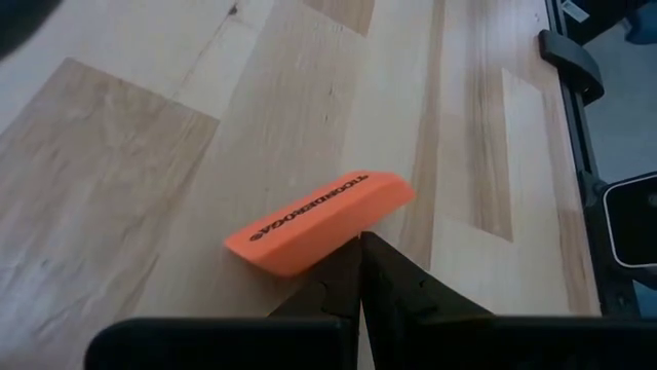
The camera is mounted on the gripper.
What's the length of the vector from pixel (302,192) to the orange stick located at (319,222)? 0.022 meters
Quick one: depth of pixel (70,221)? 0.084 meters
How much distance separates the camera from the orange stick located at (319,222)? 0.094 meters
